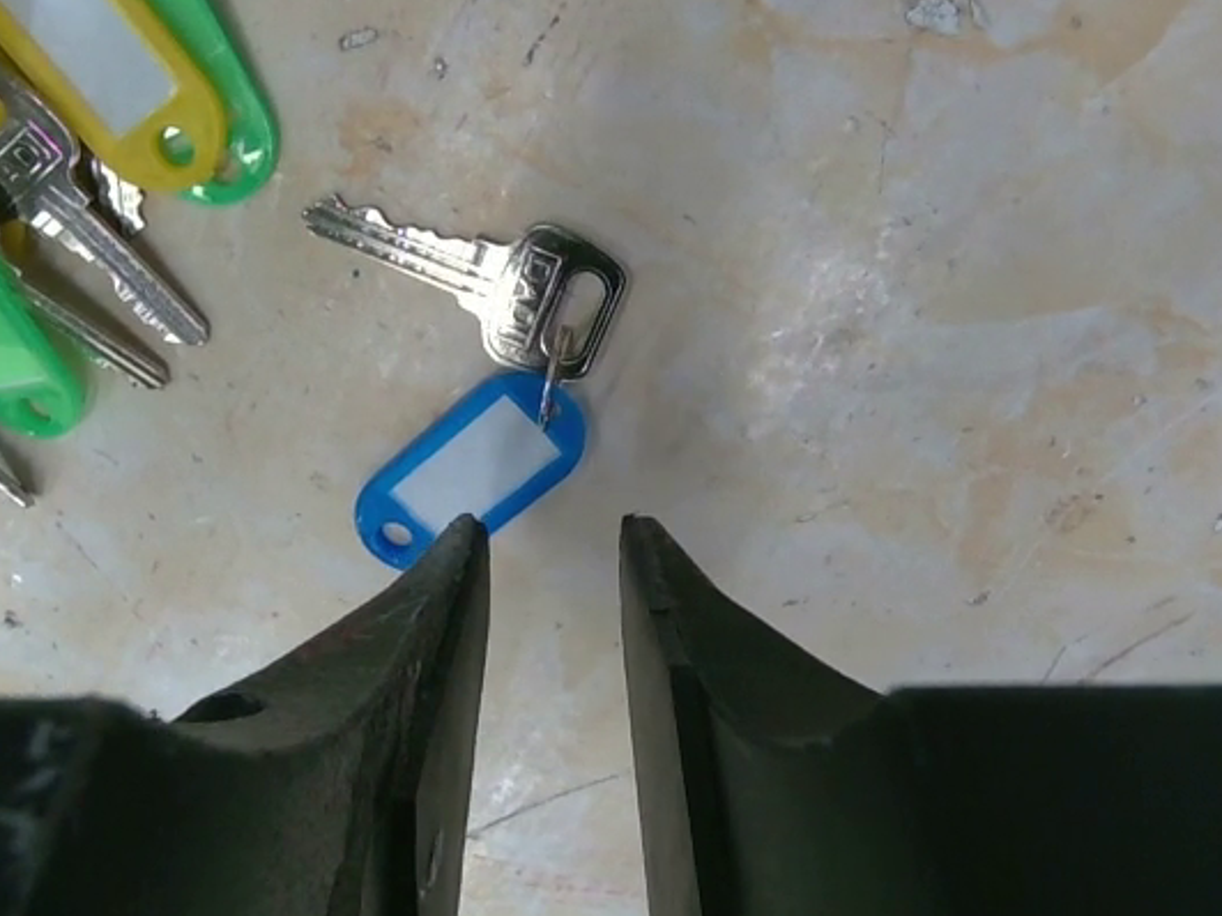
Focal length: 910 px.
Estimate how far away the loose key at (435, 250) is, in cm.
14.7
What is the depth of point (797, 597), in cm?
16.7
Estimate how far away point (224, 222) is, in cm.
14.9
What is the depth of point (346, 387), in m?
0.158
